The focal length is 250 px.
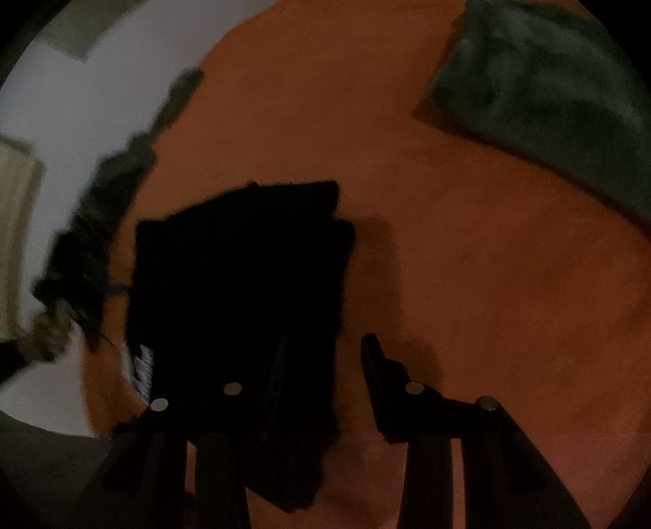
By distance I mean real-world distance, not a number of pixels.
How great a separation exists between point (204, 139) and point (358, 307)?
364 millimetres

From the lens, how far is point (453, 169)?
0.503 ft

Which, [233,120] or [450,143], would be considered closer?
[450,143]

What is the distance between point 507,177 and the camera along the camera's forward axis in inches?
5.27

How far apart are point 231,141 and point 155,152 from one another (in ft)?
1.17

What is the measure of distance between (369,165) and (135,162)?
1.867ft

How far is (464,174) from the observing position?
0.15m

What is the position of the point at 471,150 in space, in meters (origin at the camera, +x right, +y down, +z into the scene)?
(0.111, -0.094, 0.148)

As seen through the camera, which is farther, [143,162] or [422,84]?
[143,162]

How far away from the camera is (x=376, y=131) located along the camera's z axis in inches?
7.35

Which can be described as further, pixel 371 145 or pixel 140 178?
pixel 140 178

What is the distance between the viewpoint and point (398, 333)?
0.15 metres

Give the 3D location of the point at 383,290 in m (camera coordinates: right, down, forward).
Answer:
(0.039, 0.011, 0.164)

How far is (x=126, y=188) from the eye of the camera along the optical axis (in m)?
0.44

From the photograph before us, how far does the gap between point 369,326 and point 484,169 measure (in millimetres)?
141

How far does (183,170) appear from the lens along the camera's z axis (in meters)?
0.34

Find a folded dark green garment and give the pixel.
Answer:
(549,94)

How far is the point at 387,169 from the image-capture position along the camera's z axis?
0.581 feet
